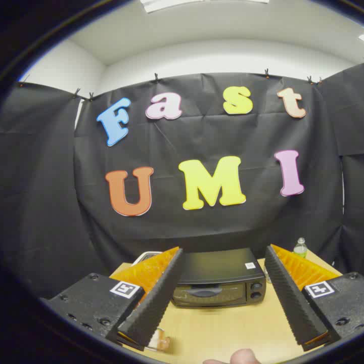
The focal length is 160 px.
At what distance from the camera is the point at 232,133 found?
90.2cm

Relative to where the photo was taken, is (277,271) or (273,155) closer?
(277,271)

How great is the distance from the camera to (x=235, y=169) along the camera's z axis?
0.874 meters

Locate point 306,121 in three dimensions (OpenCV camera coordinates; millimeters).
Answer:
(802, -492, 783)

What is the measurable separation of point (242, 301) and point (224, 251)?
0.263 metres

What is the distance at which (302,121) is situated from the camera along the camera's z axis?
2.626 feet

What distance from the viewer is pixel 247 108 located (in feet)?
2.949

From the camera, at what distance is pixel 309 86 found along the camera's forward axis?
2.534 ft

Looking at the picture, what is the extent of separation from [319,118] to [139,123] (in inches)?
48.96

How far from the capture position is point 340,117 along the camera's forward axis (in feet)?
2.033

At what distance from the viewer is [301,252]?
1.526ft

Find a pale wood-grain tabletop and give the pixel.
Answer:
(227, 328)

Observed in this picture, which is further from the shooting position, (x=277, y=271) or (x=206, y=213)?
(x=206, y=213)

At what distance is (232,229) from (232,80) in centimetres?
117.4

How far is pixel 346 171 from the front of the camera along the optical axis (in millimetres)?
649

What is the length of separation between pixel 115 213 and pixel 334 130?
1614 millimetres

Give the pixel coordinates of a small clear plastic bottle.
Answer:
(300, 247)

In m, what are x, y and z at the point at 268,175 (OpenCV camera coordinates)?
(0.485, -0.047, 0.831)

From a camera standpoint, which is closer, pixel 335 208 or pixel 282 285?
pixel 282 285
